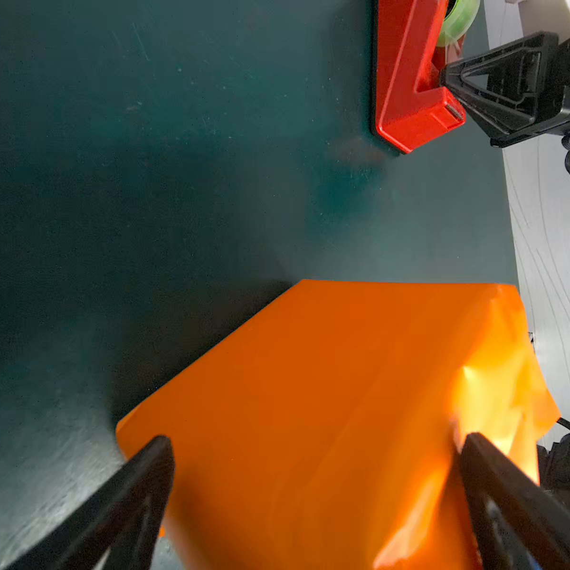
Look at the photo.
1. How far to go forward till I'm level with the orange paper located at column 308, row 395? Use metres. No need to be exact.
About 0.02m
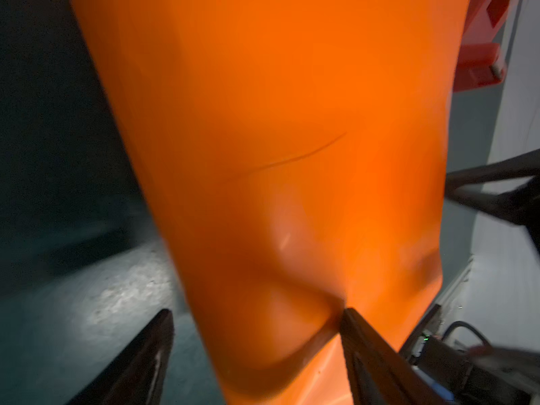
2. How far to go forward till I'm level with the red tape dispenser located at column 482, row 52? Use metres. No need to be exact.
About 0.14m
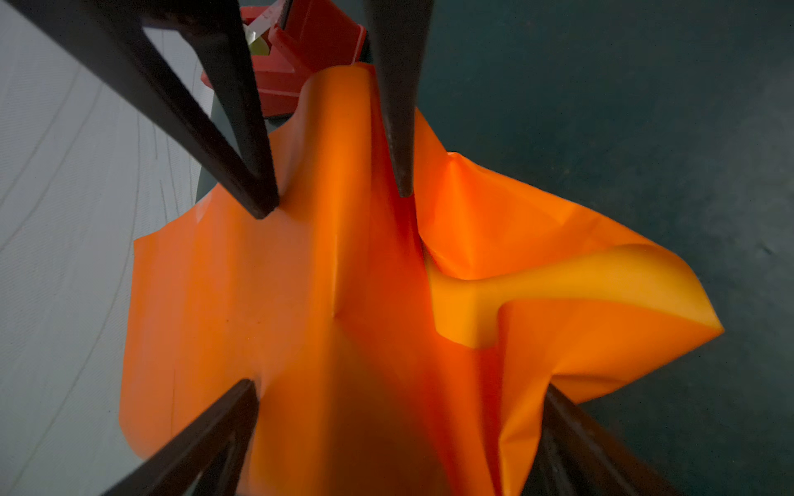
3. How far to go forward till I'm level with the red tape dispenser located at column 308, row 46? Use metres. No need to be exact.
About 0.16m
